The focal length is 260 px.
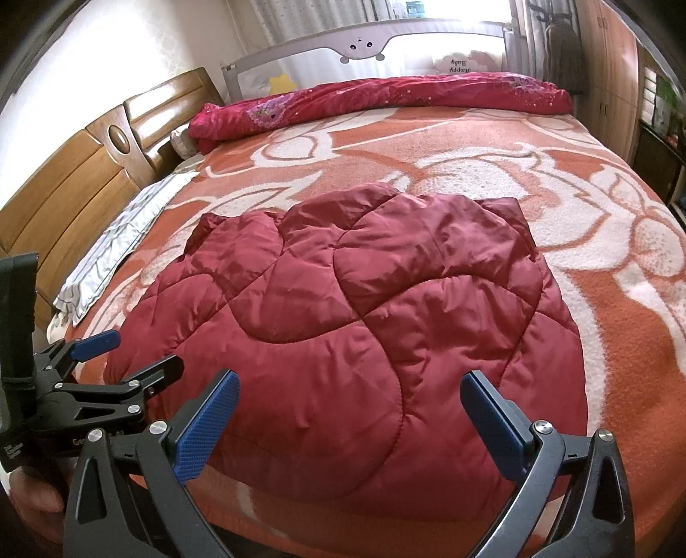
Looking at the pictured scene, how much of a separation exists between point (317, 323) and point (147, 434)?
13.4 cm

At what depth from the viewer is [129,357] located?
0.206 meters

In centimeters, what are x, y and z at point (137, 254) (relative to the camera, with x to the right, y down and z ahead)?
(-62.4, -11.9, 59.1)

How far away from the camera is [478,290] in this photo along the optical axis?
0.182m

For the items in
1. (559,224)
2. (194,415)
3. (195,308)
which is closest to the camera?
(194,415)

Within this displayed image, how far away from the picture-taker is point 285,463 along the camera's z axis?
0.137 meters

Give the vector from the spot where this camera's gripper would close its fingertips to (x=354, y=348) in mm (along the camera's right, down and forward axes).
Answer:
(3, -2, 37)

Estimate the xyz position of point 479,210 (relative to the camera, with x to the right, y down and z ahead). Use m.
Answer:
(0.133, -0.084, 0.233)

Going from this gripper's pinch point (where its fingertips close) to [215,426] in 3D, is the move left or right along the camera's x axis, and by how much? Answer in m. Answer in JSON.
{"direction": "left", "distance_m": 0.053}

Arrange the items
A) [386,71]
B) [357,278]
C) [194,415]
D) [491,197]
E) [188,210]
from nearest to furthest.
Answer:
1. [194,415]
2. [357,278]
3. [491,197]
4. [188,210]
5. [386,71]

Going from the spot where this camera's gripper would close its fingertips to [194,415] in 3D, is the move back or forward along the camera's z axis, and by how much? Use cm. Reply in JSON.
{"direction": "back", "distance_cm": 5.6}

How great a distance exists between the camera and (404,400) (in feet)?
0.478

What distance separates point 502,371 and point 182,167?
1.462 metres

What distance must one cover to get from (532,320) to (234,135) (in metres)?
1.315

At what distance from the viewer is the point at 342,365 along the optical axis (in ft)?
0.523

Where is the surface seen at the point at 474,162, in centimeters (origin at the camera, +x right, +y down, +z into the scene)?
(27.1, -28.3, 46.9)

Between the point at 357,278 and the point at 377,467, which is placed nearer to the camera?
the point at 377,467

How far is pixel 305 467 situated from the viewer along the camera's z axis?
13.3 cm

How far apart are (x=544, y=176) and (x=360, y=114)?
0.719 metres

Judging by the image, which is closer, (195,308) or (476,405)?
(476,405)

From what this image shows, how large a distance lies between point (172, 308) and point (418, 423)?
9.91 inches

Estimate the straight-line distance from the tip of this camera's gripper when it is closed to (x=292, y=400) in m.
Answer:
0.049

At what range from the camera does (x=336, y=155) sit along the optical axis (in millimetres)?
614

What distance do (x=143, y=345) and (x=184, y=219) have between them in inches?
21.54

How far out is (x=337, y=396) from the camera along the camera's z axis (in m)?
0.148

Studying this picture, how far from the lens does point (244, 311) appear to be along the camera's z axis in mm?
205
